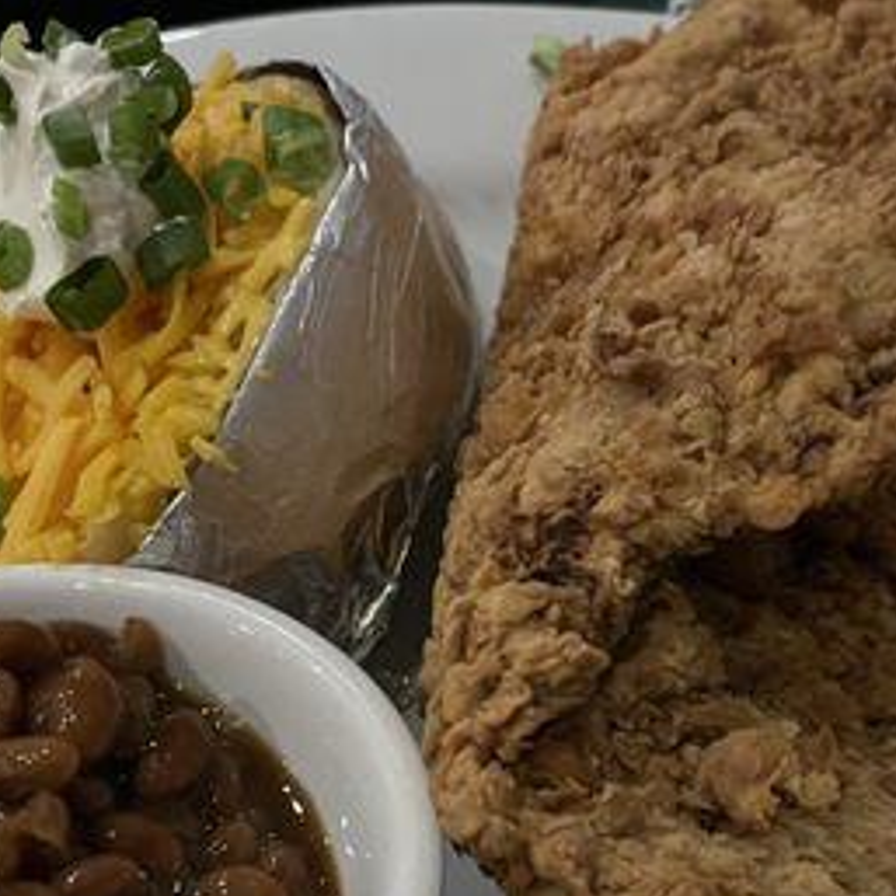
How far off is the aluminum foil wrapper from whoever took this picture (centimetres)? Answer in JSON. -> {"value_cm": 33}
